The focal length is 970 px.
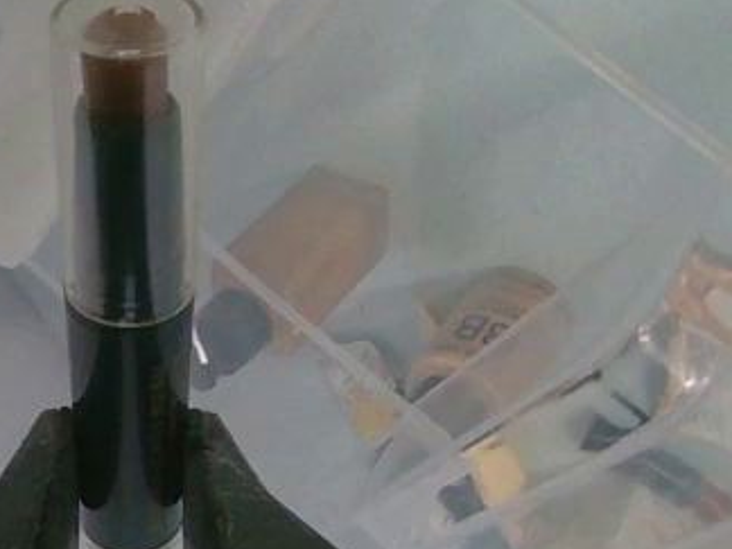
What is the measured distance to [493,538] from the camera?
1.392ft

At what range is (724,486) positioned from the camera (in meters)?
0.356

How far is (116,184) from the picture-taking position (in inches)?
4.13

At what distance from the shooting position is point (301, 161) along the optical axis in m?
0.370

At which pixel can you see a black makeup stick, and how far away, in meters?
(125, 215), 0.107 meters

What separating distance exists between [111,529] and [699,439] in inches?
9.82

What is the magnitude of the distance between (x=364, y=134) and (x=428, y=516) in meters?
0.171

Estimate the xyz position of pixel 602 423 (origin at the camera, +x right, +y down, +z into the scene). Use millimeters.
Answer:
(81, 53, 370)

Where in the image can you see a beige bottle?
[306,233]

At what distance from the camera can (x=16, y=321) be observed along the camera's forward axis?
55.2 centimetres

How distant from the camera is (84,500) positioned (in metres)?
0.132

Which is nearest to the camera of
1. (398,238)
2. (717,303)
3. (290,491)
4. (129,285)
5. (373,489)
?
(129,285)

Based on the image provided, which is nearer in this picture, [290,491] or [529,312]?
[529,312]

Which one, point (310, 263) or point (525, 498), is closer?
point (310, 263)

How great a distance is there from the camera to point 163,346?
0.387 feet

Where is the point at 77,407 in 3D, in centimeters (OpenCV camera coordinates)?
(-3.8, 1.8, 12.4)

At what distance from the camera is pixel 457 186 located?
0.340 m

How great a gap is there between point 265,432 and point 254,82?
8.03 inches

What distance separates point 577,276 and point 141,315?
0.241 m
